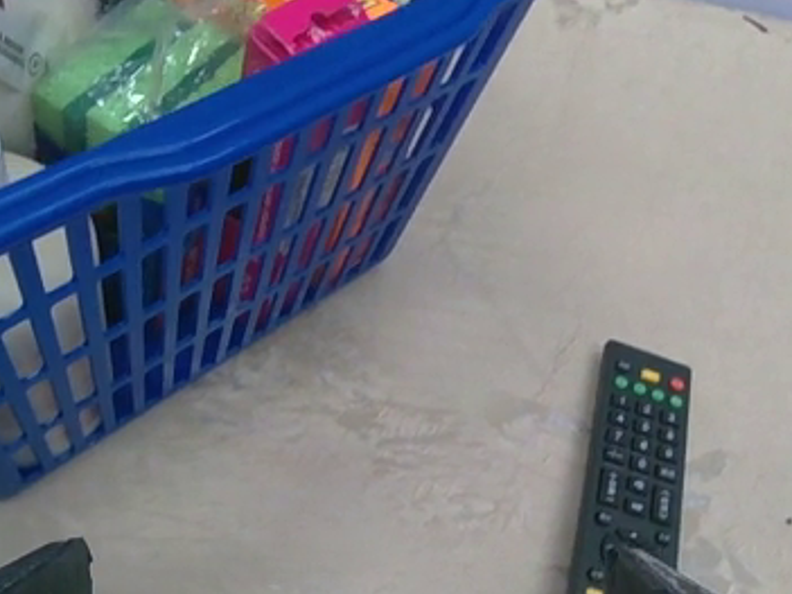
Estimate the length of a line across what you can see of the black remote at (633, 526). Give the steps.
Real size ~ 4.7 cm
Edge pixels: (580, 518), (678, 533)
Size in the image = sqrt((678 - 580)**2 + (533 - 518)**2) = 99 px
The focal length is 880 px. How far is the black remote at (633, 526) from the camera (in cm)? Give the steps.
Depth = focal length * real size / size in the image = 880 * 4.7 / 99 = 41.8 cm
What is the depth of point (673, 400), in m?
0.438
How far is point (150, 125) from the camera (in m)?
0.214
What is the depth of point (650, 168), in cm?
53.5
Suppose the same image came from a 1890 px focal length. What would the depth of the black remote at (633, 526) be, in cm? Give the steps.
Depth = focal length * real size / size in the image = 1890 * 4.7 / 99 = 89.7 cm
